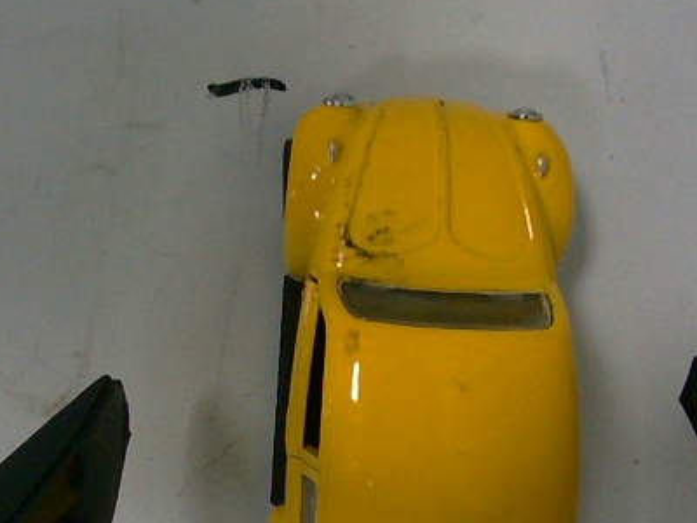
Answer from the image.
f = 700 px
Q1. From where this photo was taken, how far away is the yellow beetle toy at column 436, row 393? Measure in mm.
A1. I'd say 94 millimeters.

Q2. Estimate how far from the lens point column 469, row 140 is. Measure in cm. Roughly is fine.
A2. It's 11 centimeters away.

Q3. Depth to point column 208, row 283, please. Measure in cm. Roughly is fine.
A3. Roughly 13 centimeters.

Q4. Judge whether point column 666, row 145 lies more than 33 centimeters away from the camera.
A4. No

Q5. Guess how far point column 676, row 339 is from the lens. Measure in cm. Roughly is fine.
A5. It's roughly 15 centimeters from the lens.

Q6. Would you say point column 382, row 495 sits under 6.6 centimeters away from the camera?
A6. No

